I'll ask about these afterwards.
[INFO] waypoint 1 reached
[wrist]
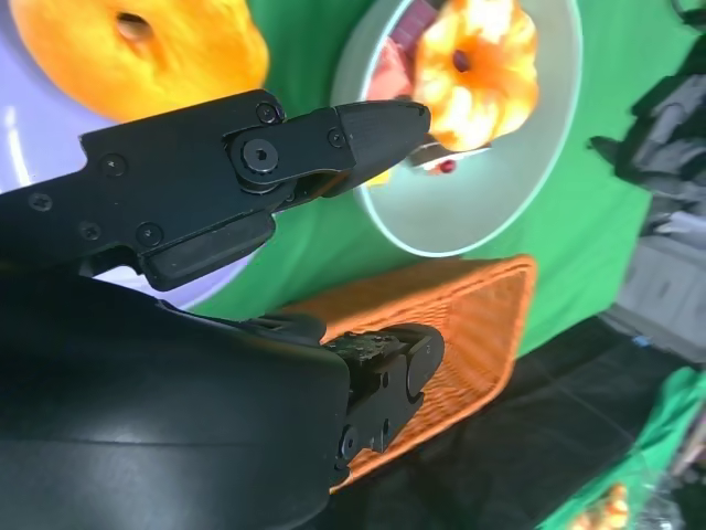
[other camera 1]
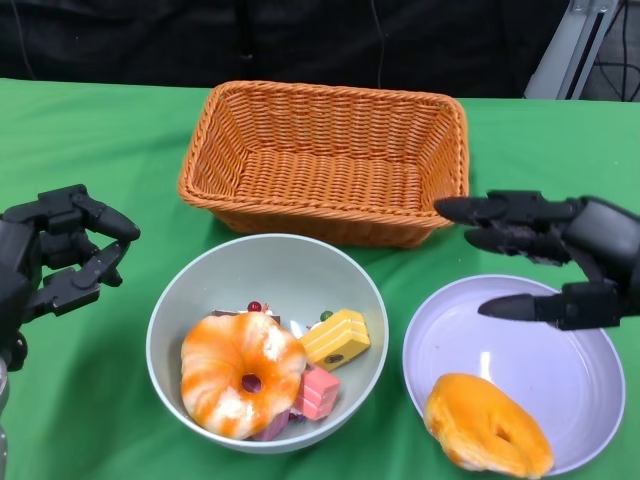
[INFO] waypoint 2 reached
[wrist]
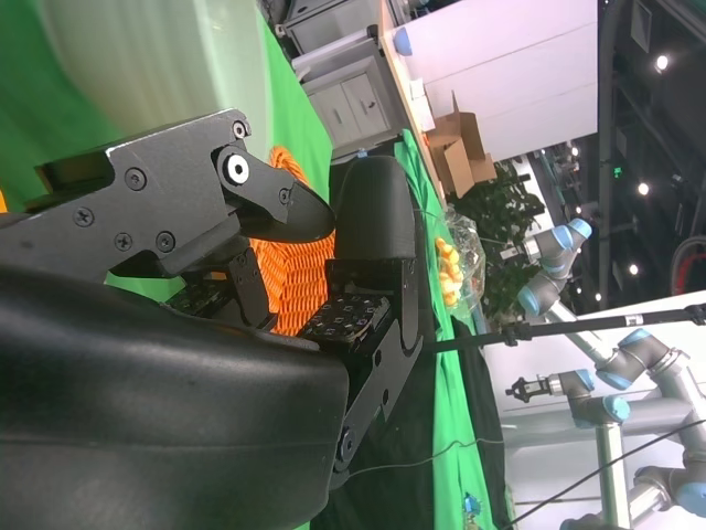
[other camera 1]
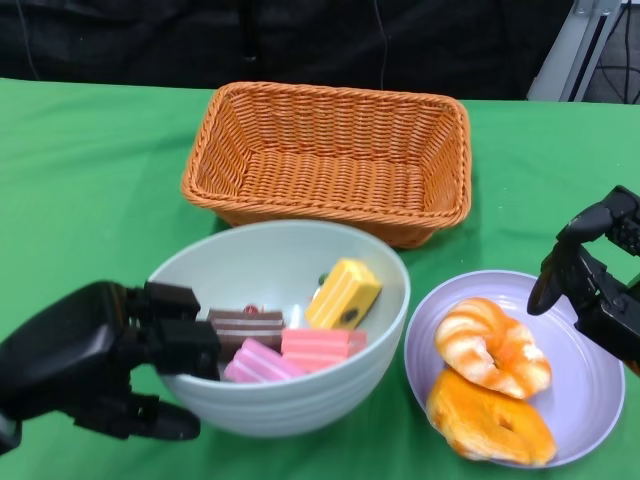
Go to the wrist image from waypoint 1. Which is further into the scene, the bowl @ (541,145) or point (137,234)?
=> the bowl @ (541,145)
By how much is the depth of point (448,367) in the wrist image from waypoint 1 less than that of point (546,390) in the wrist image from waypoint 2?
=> 90.0 cm
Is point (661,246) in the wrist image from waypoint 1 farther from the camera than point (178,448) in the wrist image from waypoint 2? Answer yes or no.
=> yes
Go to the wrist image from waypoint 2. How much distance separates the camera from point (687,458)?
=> 134.5 cm
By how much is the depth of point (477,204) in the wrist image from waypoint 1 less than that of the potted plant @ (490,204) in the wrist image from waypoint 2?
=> 435.1 cm
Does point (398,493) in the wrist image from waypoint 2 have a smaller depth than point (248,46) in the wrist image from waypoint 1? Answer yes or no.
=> no
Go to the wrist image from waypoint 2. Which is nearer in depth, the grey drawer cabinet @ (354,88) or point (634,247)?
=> the grey drawer cabinet @ (354,88)
